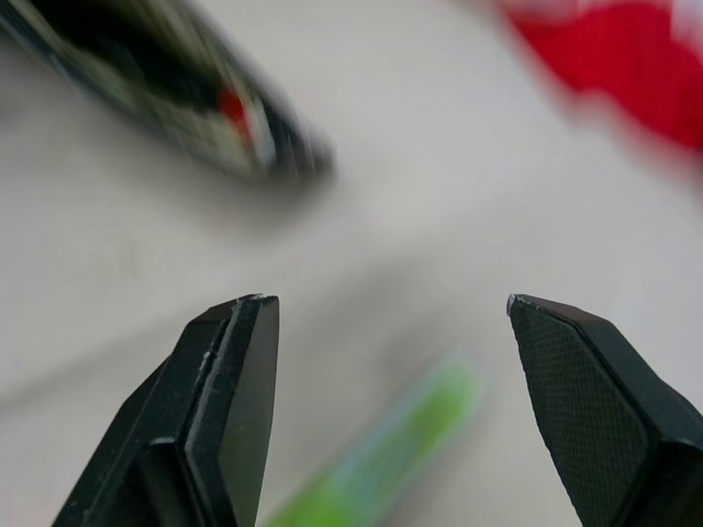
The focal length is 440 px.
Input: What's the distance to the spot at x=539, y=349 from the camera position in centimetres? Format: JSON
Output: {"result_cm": 8.9}
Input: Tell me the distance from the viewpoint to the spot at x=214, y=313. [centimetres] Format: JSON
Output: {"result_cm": 7.9}
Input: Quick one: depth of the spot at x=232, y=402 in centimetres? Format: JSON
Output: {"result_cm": 6.2}
